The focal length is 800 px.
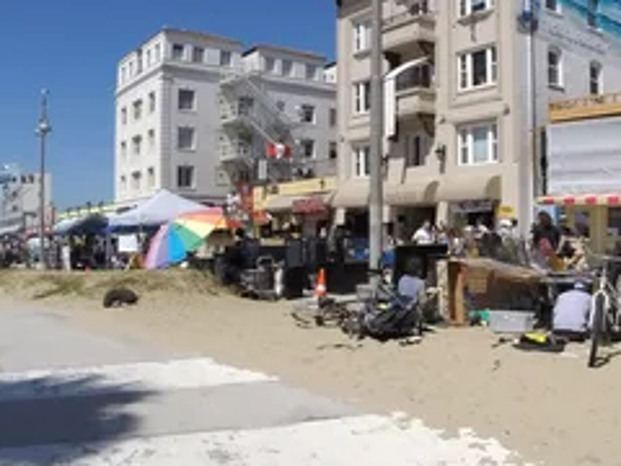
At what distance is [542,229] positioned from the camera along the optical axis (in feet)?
58.5

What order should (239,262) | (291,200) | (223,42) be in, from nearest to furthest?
1. (239,262)
2. (291,200)
3. (223,42)

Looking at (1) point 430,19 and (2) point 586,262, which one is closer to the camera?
(2) point 586,262

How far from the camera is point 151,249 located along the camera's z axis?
87.1ft

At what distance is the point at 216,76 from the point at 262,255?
4373 centimetres

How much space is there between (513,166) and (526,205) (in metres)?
1.60

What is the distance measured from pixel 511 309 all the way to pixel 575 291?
5.55ft

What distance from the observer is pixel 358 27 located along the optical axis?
3894 centimetres

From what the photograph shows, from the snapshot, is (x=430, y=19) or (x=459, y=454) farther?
(x=430, y=19)

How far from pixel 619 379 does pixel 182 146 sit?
178 ft

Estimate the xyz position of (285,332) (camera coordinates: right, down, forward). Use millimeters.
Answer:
(-362, 1622, 13004)

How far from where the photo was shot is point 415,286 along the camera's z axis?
1197 centimetres

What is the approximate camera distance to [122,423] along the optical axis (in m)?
7.09

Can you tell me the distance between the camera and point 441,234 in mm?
26403

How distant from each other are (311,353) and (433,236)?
13.7m

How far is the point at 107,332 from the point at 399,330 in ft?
17.5

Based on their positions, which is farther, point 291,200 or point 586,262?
point 291,200

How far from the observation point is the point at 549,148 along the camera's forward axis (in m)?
28.1

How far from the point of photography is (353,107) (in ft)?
126

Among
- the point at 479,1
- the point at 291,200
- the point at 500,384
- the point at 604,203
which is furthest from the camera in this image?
the point at 291,200

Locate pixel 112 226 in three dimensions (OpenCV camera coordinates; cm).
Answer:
(-708, -19, 3004)

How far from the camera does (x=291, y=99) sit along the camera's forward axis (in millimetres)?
62053

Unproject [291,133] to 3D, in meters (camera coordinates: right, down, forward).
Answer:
(-1.16, -6.90, 56.88)
